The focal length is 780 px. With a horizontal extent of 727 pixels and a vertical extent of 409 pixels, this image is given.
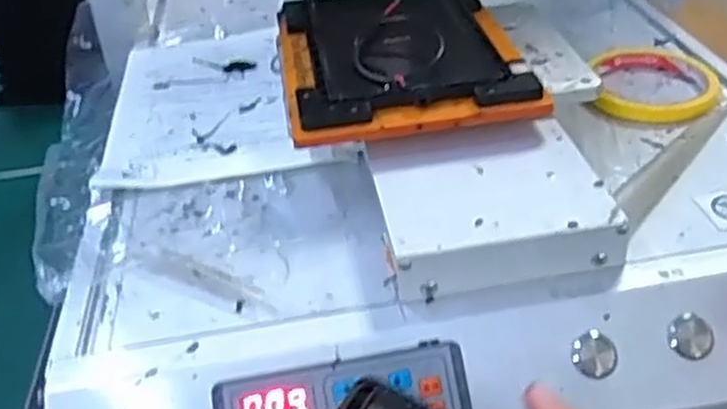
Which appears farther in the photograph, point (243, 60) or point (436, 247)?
point (243, 60)

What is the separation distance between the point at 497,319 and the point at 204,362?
142mm

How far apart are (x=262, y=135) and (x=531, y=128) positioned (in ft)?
0.590

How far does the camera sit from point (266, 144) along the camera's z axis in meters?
0.520

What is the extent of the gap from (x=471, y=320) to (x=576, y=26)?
1.242 feet

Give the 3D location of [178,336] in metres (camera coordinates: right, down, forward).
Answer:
(-0.090, 0.064, 0.392)

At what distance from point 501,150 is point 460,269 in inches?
3.53

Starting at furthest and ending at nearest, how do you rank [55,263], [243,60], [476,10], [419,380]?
[243,60] > [476,10] > [55,263] > [419,380]

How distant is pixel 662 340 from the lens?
15.02 inches

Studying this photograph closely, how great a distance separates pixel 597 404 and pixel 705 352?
61mm

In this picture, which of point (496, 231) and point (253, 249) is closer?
point (496, 231)

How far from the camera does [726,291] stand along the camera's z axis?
0.390 meters

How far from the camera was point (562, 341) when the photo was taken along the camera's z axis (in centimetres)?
38.1

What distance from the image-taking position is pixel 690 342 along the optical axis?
1.252 feet

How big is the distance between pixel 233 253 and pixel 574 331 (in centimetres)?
18.6

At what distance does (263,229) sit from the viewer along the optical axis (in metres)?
0.455

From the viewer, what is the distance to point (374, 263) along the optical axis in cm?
42.0

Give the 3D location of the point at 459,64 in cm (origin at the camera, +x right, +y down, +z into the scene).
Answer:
(6.0, -8.7, 47.6)

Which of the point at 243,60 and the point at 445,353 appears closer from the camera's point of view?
the point at 445,353

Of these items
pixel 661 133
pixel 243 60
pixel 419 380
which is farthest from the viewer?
pixel 243 60

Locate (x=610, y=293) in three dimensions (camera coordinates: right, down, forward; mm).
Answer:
(124, 44, 389)

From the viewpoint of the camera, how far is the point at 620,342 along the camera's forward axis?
1.248 feet

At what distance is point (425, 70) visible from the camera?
472 millimetres
